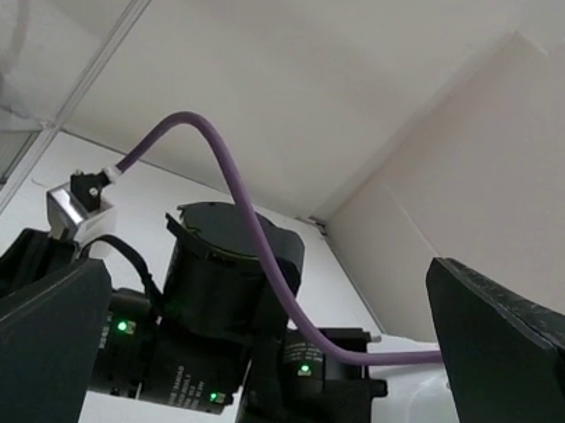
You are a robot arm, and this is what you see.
**Question:** Give the 3D distance separating the box at [6, 35] and pixel [551, 117].
(1) 0.498 metres (2) 0.312 metres (3) 0.793 metres
**Answer:** 3

**Question:** Estimate depth: the box at [6, 35].
(1) 0.446 metres (2) 0.630 metres (3) 0.889 metres
**Answer:** 1

**Question:** Give me the depth of pixel [466, 171].
(1) 0.959 metres (2) 0.583 metres
**Answer:** 1

**Question:** Is pixel [265, 38] less than 0.32 metres out from the lens?
(1) Yes (2) No
**Answer:** 2

**Question:** how far away is pixel [80, 313] from the camera in this shot
(1) 0.070 metres (2) 0.131 metres
**Answer:** 2

**Question:** So which is further, pixel [182, 157] or pixel [203, 31]?
(1) pixel [203, 31] (2) pixel [182, 157]
**Answer:** 2

**Question:** Checking: how far is pixel [471, 6] from my camera right now?
(1) 0.510 metres (2) 0.849 metres (3) 0.306 metres (4) 1.415 metres
**Answer:** 2

